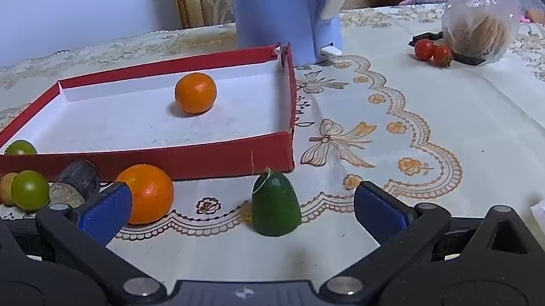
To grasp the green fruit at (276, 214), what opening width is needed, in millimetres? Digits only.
28
